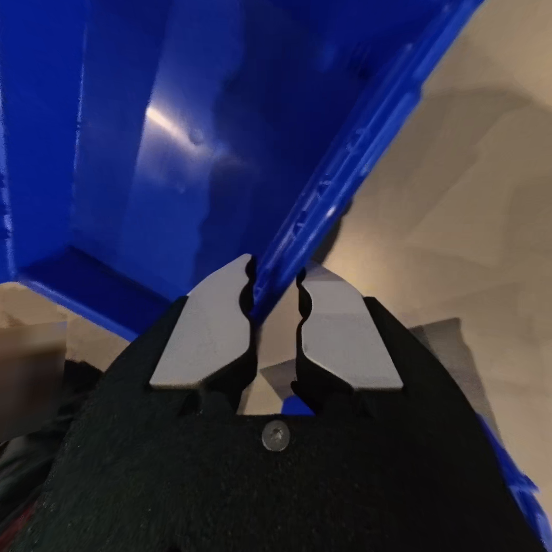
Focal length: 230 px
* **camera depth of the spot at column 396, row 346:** 3 in
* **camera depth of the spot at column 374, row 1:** 4 in
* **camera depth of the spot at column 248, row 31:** 6 in
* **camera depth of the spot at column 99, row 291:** 10 in
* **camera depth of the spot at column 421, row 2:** 3 in
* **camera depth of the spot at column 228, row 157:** 7 in
